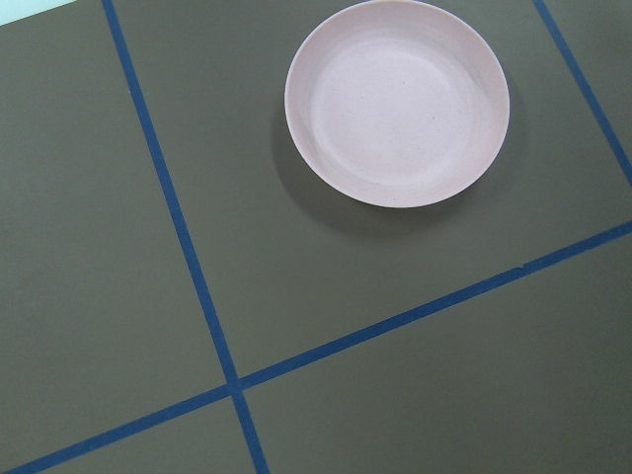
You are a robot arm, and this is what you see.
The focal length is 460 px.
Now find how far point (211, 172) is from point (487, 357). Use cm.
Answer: approximately 29.5 cm
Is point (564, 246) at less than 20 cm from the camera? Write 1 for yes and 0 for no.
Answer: 0
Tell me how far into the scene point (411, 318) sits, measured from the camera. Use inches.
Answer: approximately 15.8 in
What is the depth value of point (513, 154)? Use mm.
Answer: approximately 429 mm
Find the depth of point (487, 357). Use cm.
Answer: approximately 39.5 cm
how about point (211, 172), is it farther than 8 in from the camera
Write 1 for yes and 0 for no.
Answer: 1
